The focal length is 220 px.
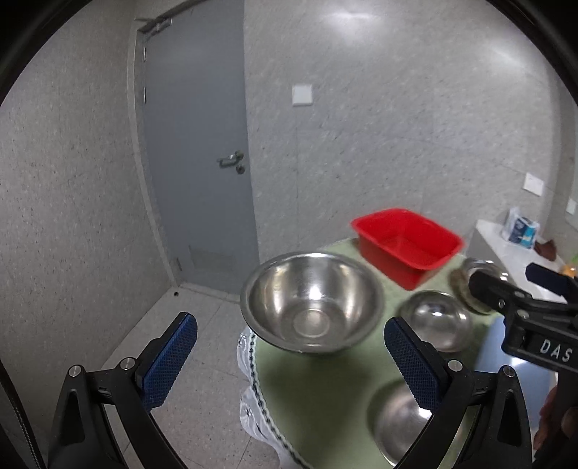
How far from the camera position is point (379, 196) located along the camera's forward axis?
799 millimetres

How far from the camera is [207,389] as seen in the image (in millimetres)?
1035

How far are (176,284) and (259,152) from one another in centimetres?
124.4

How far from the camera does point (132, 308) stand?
135.3 cm

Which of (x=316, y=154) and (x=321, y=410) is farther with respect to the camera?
(x=316, y=154)

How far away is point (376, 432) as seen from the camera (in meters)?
0.205

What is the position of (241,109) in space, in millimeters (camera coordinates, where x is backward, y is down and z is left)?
(-808, -583, 198)

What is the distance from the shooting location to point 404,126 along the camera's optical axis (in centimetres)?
63.9

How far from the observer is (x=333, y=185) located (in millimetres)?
837

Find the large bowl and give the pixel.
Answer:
(310, 299)

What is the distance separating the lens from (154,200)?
1.238 metres

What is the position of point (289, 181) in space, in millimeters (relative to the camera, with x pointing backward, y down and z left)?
(-879, -267, -1)

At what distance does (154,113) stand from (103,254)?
3.005 ft

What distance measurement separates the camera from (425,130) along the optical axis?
62.0 centimetres

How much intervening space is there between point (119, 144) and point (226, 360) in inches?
60.61

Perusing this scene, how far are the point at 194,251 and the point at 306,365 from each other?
3.964 feet

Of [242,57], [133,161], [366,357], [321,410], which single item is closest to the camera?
[321,410]

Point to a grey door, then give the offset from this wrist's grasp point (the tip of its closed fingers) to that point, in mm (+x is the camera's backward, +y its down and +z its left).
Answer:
(202,152), offset (-840, -500, 418)

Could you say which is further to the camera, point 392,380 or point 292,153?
point 292,153
